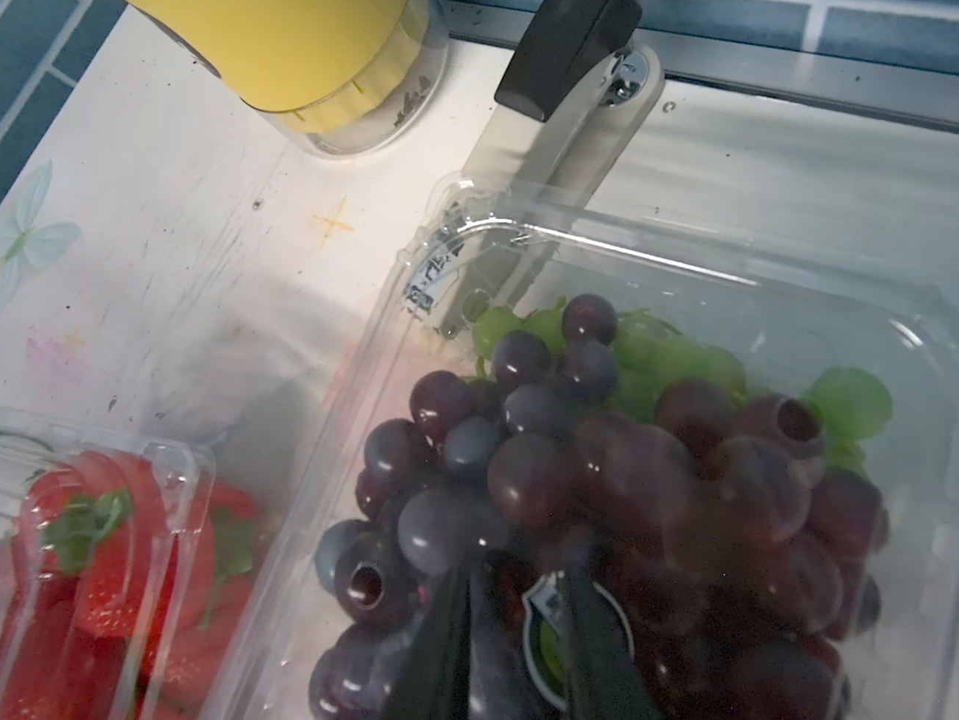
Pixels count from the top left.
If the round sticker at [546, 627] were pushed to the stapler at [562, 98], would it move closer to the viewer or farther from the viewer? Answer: Farther
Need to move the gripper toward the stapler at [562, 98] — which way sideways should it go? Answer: Right
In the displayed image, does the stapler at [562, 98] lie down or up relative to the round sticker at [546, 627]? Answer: Up
